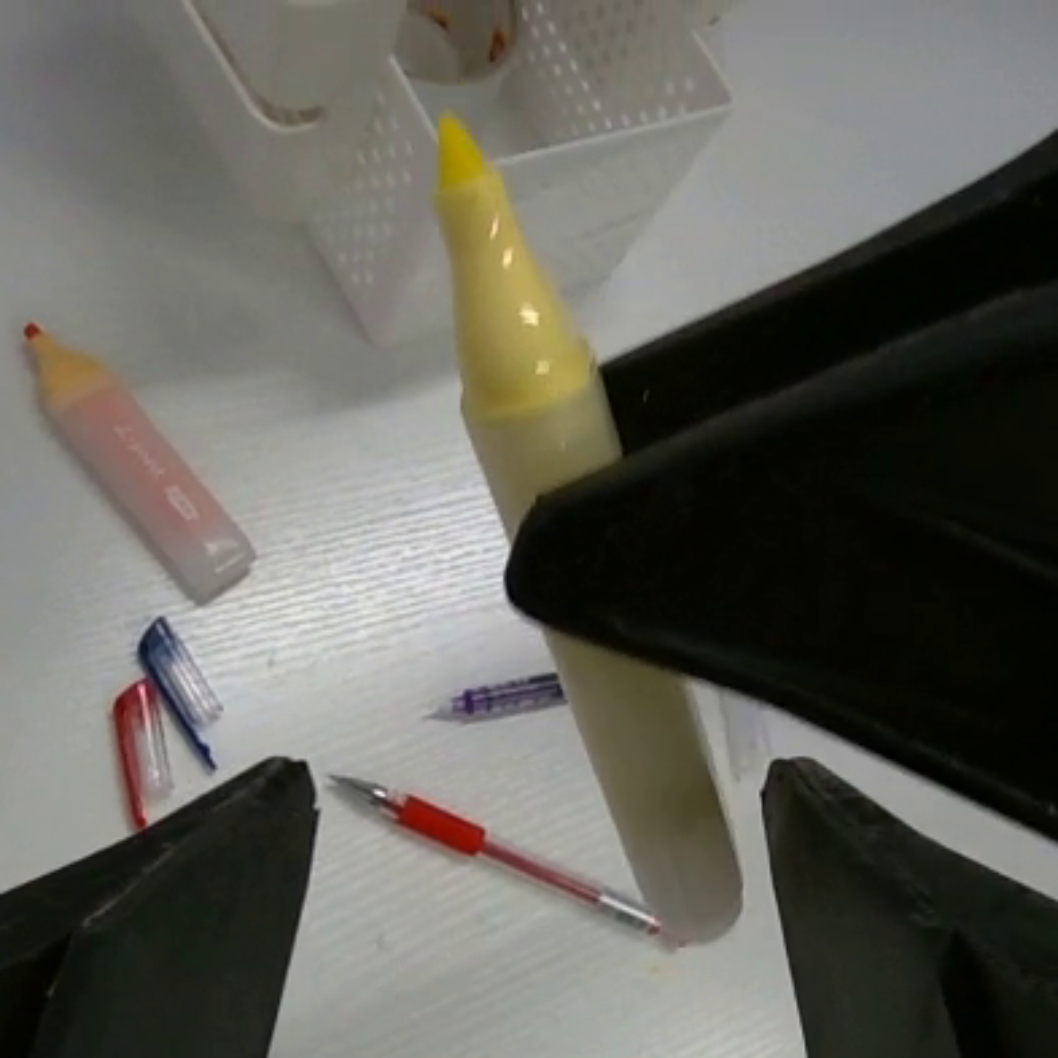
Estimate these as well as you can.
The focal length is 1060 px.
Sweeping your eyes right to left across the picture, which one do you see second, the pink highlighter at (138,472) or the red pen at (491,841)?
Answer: The pink highlighter
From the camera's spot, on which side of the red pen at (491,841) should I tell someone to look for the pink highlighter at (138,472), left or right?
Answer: Left
